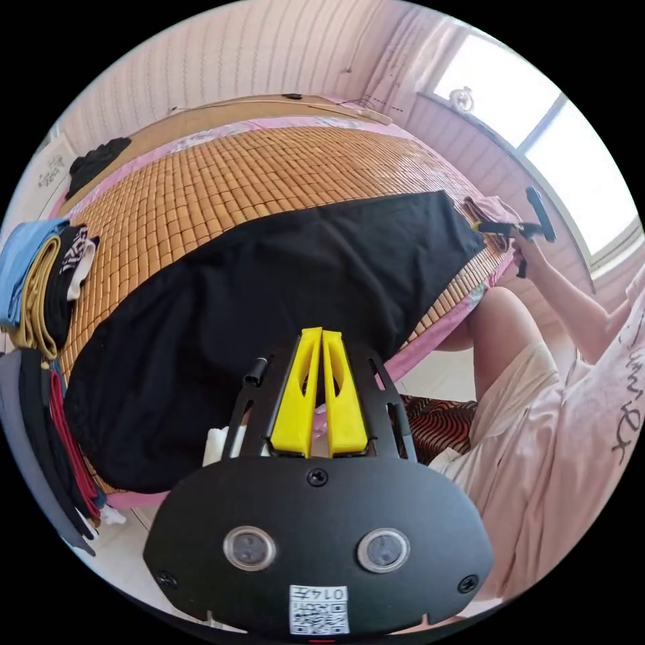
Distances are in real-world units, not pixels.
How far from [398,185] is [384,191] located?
0.095 m

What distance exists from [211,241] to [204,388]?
0.669 feet

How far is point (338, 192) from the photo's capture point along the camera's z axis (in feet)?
1.235

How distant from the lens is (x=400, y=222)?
0.356 metres

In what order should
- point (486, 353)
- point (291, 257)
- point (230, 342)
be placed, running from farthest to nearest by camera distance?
point (486, 353), point (291, 257), point (230, 342)

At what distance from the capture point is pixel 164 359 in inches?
7.03

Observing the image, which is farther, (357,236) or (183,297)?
(357,236)

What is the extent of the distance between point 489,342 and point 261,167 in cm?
70.8

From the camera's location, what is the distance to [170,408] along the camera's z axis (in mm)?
171

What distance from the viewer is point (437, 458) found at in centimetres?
24.4

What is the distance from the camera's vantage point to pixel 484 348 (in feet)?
1.188

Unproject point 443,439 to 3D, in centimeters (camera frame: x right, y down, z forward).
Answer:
(25.2, 23.5, 31.4)

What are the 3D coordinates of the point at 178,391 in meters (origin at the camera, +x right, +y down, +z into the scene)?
(-0.175, 0.075, 0.179)

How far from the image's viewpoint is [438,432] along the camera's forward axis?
0.338 metres

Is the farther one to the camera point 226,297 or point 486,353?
point 486,353

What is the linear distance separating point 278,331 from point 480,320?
50.9 centimetres

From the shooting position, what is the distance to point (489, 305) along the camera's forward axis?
390 millimetres

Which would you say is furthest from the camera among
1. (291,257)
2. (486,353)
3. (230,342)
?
(486,353)

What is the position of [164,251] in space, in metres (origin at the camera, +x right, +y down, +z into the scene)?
(-0.280, -0.135, 0.244)

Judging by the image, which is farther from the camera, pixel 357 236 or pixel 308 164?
pixel 308 164

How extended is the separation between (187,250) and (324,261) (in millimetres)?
234

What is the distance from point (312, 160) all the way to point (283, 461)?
625 millimetres

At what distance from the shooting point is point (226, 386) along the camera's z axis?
193 mm
